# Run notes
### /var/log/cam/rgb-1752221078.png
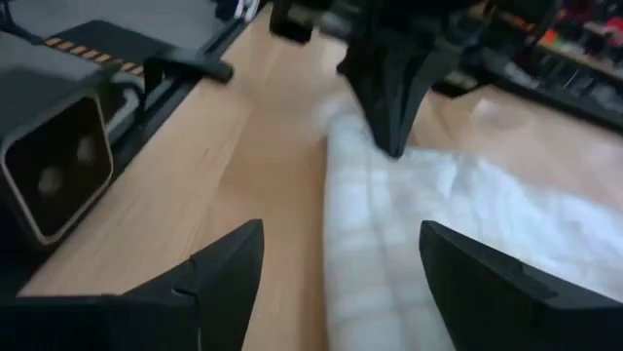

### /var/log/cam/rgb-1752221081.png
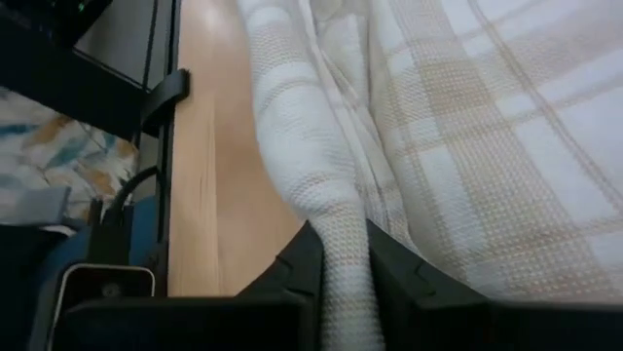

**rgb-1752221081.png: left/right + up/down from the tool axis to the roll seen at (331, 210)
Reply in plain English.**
Roughly 0.5 centimeters left and 1.5 centimeters up.

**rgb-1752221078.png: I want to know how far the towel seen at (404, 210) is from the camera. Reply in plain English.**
It's about 17.9 centimeters away.

